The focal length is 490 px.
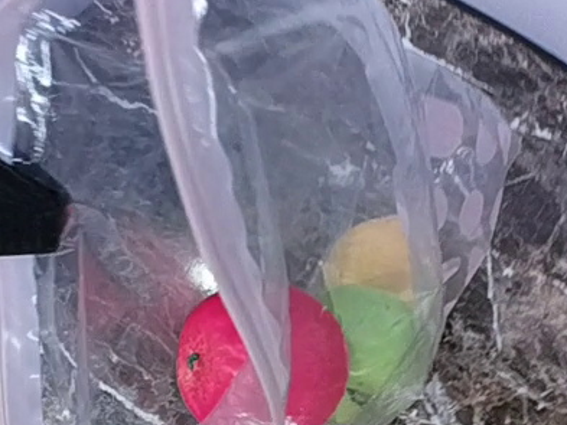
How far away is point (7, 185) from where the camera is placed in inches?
3.79

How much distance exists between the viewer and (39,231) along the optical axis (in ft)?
0.34

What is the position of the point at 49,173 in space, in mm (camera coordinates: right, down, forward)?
(-55, -10, 107)

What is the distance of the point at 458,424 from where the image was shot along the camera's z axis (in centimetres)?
32.0

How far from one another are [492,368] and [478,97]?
24.3cm

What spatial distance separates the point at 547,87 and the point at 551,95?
0.01 metres

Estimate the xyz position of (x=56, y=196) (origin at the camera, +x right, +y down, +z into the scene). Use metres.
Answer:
(-0.052, -0.004, 0.106)

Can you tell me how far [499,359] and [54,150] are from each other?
33.9 centimetres

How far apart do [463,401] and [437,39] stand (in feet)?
1.12

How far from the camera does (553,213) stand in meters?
0.38

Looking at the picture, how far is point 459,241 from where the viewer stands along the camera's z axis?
0.38 meters

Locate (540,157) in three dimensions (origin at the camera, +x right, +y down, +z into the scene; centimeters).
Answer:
(22.9, -5.1, 40.0)

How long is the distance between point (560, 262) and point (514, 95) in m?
0.17

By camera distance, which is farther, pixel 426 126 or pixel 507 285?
pixel 426 126

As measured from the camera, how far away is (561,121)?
0.41 metres

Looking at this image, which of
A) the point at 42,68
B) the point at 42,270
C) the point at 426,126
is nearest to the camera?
the point at 42,68

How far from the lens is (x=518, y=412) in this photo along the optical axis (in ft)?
1.04

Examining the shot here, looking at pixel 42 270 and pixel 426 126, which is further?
pixel 426 126

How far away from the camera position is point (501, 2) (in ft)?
1.54

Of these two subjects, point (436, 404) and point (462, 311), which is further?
point (462, 311)

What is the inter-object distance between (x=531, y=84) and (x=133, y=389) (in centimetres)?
45.1

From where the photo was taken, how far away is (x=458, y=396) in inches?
12.94

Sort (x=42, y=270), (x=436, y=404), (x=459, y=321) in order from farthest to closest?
(x=459, y=321)
(x=436, y=404)
(x=42, y=270)
